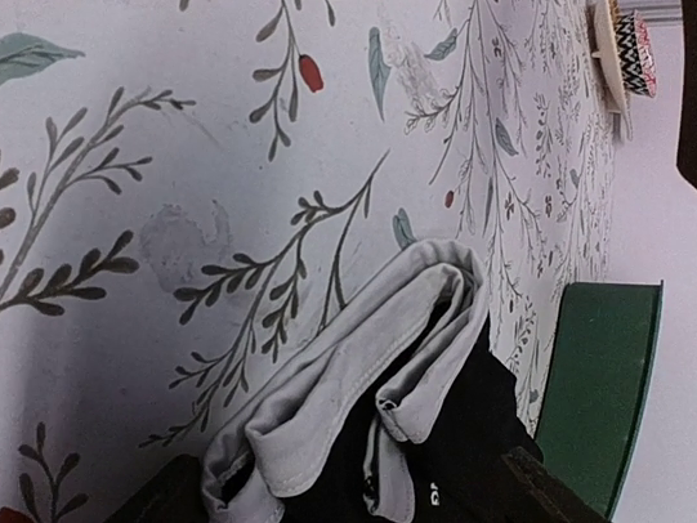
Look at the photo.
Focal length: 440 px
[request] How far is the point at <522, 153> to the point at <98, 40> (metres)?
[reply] 0.23 m
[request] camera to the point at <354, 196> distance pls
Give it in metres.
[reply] 0.13 m
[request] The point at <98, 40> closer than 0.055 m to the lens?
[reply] no
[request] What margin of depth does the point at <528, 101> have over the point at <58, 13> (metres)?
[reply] 0.18 m
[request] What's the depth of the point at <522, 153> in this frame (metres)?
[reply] 0.24 m
